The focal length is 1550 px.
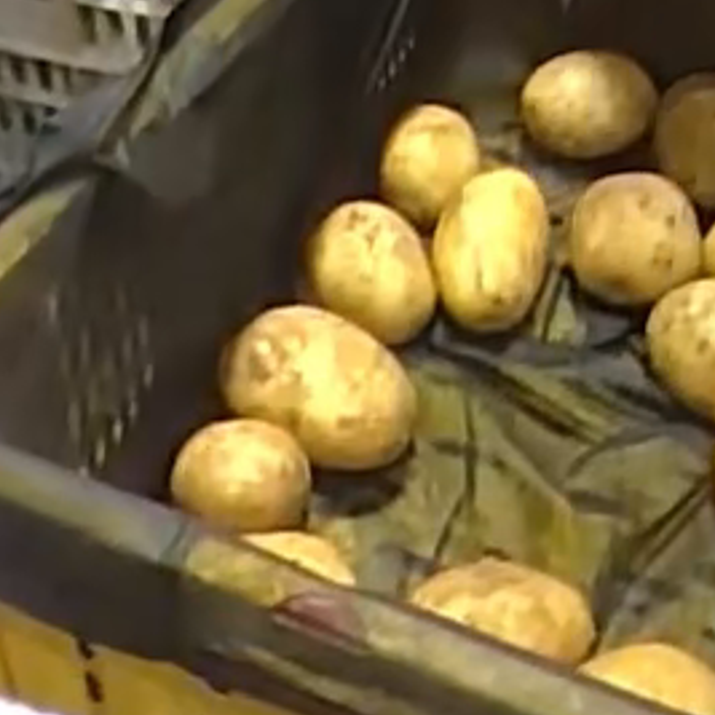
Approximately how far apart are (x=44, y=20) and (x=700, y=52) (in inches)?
15.77

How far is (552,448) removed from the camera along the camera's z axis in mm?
831

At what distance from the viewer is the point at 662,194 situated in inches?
34.66

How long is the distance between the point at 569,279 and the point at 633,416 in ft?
0.375

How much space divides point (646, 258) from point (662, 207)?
3.2 cm

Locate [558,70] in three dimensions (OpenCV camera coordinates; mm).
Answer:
(126, -180, 972)

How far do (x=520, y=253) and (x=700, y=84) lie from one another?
183 millimetres

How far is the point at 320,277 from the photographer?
84.8cm

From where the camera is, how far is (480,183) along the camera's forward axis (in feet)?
2.963

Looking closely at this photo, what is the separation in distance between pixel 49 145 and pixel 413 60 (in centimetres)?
41.7

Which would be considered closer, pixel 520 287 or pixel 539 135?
pixel 520 287

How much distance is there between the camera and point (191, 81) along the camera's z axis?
69.9 centimetres

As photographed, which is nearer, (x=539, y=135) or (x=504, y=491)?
(x=504, y=491)

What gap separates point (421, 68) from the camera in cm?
101.1

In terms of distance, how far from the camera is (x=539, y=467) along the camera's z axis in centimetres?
82.5

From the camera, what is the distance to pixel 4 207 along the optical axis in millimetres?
629

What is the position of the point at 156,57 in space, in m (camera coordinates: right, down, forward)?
(-0.089, -0.134, 0.703)

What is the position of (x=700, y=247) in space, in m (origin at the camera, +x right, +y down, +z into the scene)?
(0.195, -0.063, 0.876)

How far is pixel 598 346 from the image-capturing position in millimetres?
860

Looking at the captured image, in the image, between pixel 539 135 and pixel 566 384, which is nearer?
pixel 566 384

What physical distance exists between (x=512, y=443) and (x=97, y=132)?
0.995 feet
